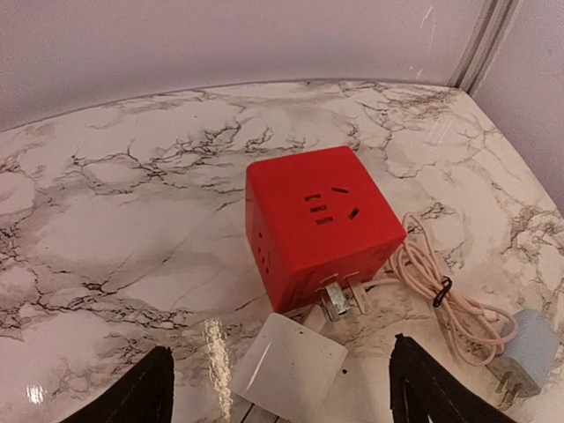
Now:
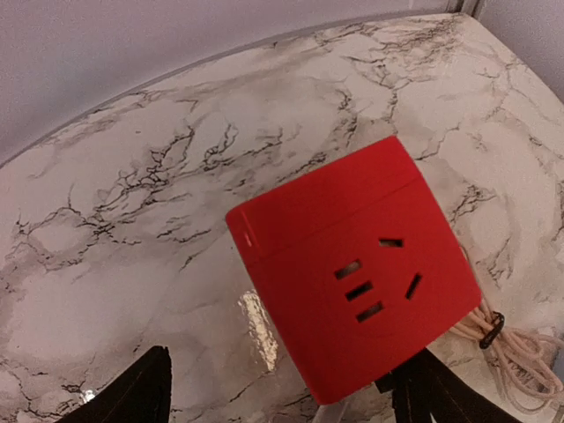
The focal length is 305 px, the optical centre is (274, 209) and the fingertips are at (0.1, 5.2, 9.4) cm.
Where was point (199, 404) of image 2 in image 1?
[208, 309]
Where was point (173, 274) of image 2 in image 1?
[209, 213]
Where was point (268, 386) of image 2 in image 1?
[267, 303]
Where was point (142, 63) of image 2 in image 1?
[205, 71]
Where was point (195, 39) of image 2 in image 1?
[250, 64]
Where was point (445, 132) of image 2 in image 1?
[423, 165]
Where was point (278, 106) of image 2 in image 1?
[305, 124]
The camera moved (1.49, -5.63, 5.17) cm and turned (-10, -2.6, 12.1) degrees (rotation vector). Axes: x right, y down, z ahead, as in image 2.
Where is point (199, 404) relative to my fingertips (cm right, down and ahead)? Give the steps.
Same point in image 1: (208, 309)
Lens distortion: too large to triangulate
Estimated depth ≈ 11.5 cm
Right of the camera ≈ -3.4 cm
Down from the camera ≈ 8.8 cm
Offset = (right, down, depth) - fingertips = (-3.4, 8.8, 11.5) - (0.1, 5.2, 9.4) = (-3.5, 3.6, 2.1) cm
Between the fingers? no
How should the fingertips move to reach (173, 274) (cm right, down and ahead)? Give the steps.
Same point in image 1: (209, 213)
Lens distortion: small
Without the rotation = (209, 213) rotated by (10, 2.6, -12.1) degrees = (219, 172)
Disparity in y = 172 - 274 = -102 px
Pixels from centre = 172 - 209 = -37 px
Depth = (focal length × move down - pixels from centre × move ahead) / disparity = (305 × (-5.63) - (-37) × 5.17) / (-102) = (-1717.15 - (-191.29)) / (-102) = -1525.86 / (-102) = 15.0 cm
Right of the camera ≈ -5.3 cm
Down from the camera ≈ 3.4 cm
Offset = (right, down, depth) - fingertips = (-5.3, 3.4, 15.0) - (0.1, 5.2, 9.4) = (-5.4, -1.8, 5.6) cm
Between the fingers? no
